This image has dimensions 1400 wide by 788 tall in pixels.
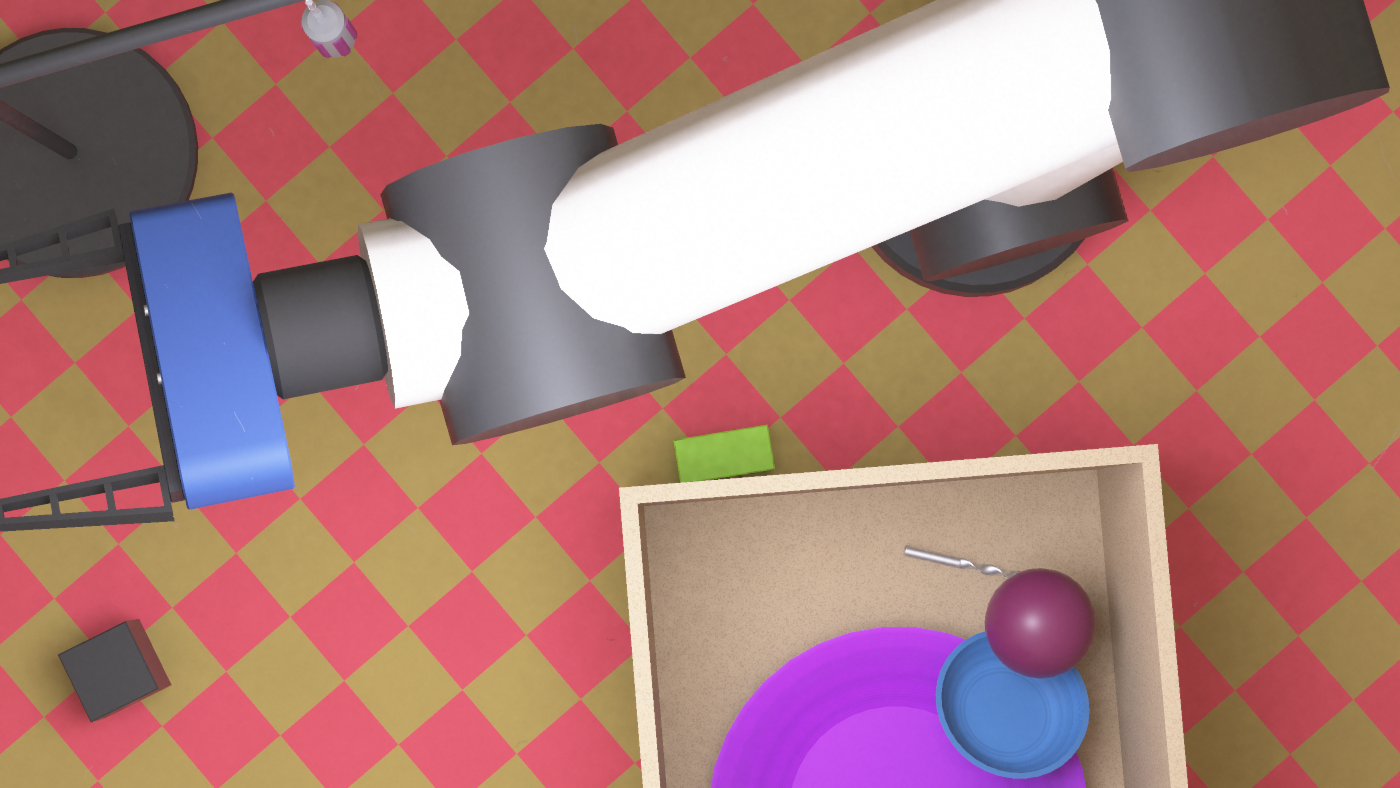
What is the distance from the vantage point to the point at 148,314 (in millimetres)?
1295

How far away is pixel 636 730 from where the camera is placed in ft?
5.287

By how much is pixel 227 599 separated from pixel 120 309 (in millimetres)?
167

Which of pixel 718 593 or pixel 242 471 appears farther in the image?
pixel 718 593

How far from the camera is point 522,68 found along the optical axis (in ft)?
5.340

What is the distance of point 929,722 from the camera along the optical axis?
5.265ft

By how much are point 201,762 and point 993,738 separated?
42.2 centimetres

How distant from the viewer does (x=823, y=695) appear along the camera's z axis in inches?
62.92

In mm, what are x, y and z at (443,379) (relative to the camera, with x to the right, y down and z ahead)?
(-110, -6, 1296)

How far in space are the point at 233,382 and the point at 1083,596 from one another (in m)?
0.485

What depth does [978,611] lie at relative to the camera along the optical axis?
1611mm

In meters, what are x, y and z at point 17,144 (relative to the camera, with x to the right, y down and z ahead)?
(-0.365, -0.134, 1.612)

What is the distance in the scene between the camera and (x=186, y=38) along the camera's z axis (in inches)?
64.11

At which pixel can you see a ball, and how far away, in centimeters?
[1040, 623], 152.3 centimeters

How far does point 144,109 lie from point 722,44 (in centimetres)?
31.2

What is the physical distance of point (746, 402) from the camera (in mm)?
1619

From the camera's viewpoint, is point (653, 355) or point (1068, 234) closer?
point (653, 355)
